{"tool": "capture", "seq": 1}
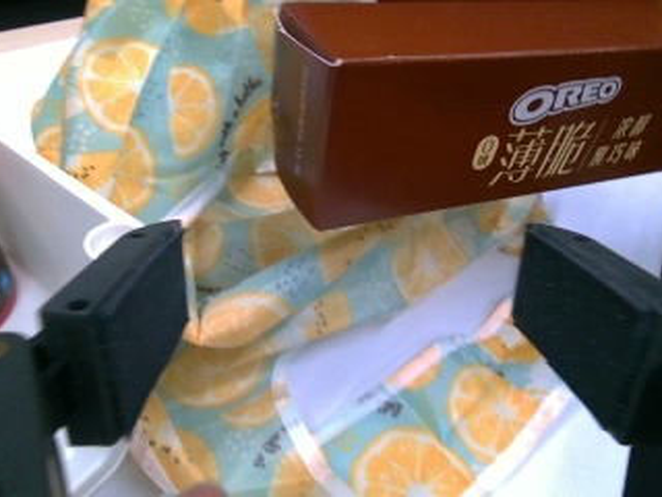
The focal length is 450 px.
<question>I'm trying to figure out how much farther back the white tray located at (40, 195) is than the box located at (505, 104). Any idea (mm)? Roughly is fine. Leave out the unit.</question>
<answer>22</answer>
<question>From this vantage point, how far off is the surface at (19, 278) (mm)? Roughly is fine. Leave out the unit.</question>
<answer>208</answer>
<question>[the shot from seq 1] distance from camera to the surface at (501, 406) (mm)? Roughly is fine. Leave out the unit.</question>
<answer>201</answer>
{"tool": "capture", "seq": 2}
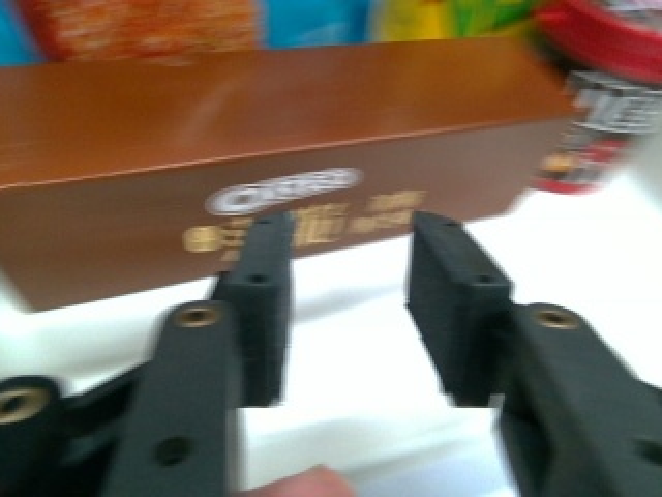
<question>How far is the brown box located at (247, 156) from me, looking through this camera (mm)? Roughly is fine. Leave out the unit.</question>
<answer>119</answer>
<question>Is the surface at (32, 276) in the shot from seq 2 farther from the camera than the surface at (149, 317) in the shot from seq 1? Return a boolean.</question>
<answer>True</answer>
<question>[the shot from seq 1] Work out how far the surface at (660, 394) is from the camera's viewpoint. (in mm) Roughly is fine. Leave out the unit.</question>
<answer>69</answer>
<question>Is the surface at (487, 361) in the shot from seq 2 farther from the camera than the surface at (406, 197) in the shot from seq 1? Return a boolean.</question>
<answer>False</answer>
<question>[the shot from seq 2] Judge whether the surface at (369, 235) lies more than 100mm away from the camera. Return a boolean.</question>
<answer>True</answer>
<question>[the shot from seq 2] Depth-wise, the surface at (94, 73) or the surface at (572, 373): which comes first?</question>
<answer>surface at (572, 373)</answer>
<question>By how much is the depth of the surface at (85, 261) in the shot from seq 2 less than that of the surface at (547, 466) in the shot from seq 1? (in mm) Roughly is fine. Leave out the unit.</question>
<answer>63</answer>
